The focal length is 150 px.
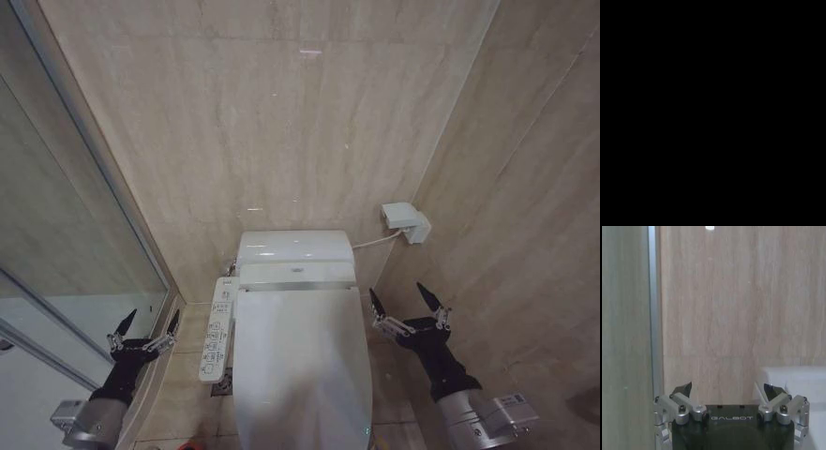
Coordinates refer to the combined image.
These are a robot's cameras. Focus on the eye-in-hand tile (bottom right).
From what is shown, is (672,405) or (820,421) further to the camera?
(820,421)

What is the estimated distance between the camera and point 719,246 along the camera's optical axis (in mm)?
572

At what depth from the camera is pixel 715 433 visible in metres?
0.111

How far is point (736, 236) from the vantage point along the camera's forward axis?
0.568 meters

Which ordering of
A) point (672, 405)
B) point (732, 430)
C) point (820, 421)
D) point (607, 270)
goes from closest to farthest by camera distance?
point (732, 430), point (672, 405), point (820, 421), point (607, 270)

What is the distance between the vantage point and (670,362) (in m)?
0.606

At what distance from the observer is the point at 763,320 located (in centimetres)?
59.6

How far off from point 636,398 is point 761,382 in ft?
1.508

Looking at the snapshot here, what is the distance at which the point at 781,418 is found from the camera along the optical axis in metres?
0.116

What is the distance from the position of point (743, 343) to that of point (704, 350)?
0.161 metres

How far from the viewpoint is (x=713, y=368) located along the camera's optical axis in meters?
0.607

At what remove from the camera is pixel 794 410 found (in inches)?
4.92

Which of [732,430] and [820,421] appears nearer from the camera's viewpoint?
[732,430]

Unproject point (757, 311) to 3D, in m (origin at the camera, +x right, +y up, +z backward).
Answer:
(0.175, 0.077, -0.593)

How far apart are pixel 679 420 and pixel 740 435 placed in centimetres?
5.0

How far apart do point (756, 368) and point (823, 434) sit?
0.350 meters

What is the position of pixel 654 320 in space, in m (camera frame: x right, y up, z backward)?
(-0.222, 0.049, -0.575)

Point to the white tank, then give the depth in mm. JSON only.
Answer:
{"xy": [814, 382], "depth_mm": 385}
